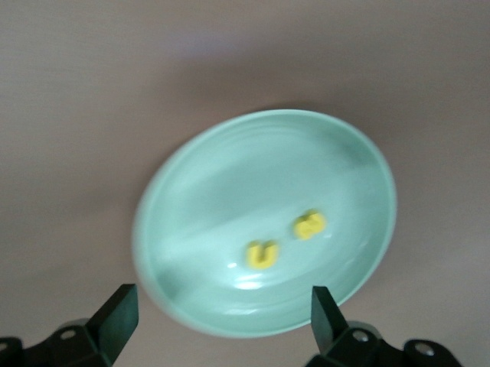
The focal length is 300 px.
1. Tell me the horizontal and vertical moves to align the end effector with the green plate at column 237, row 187.
right: 4 millimetres, then up: 50 millimetres
2. How far must the end effector move forward until its tips are level with the green plate?
68 millimetres
